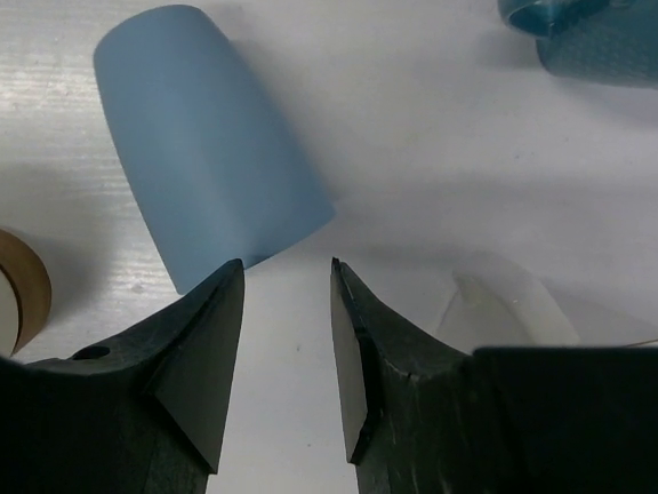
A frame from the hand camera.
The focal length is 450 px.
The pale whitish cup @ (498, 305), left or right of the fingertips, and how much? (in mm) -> 119 mm to the right.
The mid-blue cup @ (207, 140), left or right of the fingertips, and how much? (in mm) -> 29 mm to the left.
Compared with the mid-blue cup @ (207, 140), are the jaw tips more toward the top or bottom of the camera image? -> Bottom.
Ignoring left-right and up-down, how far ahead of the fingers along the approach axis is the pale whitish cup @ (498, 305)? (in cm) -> Approximately 4.7 cm.
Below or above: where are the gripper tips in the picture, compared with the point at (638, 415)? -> Above.
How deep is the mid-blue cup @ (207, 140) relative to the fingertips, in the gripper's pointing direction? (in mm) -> Approximately 44 mm.
